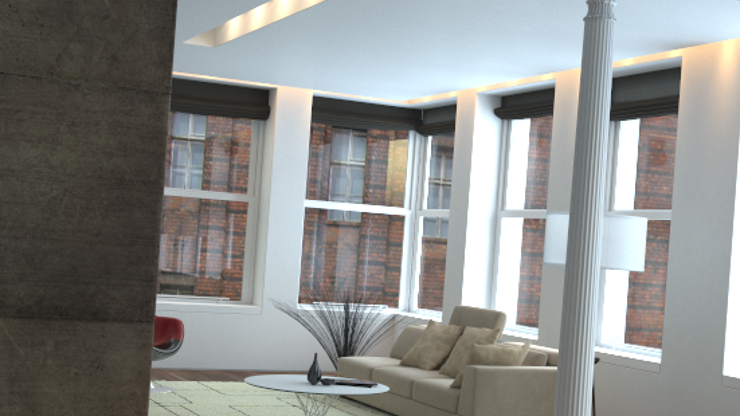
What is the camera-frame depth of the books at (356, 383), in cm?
848.5
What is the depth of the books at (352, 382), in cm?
851.0
